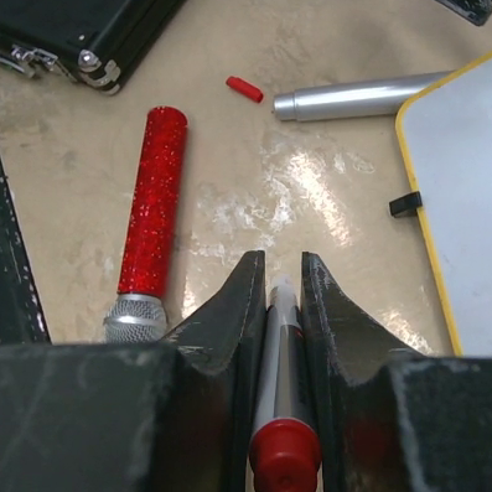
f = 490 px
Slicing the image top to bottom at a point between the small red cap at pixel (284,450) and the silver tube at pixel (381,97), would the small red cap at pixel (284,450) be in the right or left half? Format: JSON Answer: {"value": "left"}
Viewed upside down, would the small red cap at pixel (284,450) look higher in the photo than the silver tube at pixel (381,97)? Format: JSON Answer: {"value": "yes"}
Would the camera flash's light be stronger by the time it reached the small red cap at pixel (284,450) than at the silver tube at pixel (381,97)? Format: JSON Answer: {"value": "yes"}
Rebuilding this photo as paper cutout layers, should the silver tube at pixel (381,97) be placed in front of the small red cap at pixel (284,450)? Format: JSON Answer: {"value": "no"}
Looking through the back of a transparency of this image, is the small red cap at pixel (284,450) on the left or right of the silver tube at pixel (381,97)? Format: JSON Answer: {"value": "right"}
